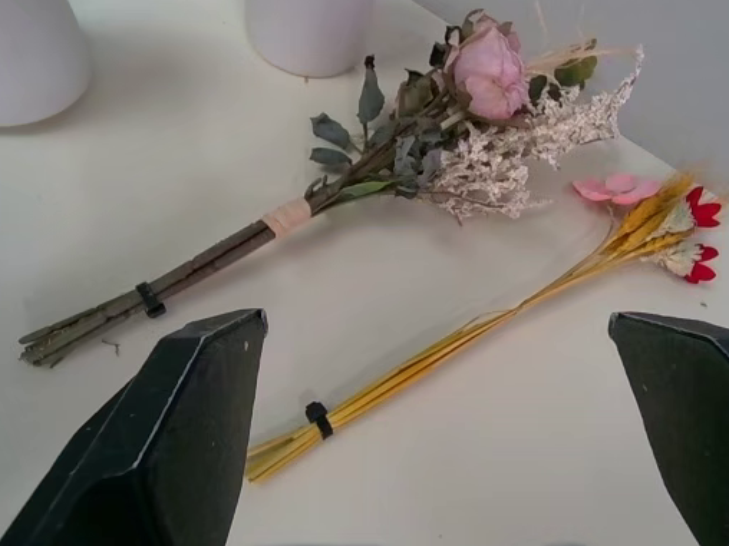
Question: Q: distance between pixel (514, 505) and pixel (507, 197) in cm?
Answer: 17.0 cm

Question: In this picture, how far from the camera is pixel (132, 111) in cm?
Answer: 33.2 cm

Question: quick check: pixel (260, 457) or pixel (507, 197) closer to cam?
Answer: pixel (260, 457)

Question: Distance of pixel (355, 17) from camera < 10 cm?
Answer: no

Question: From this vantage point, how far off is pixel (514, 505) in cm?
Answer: 26.0 cm

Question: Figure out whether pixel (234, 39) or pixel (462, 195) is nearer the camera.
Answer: pixel (462, 195)

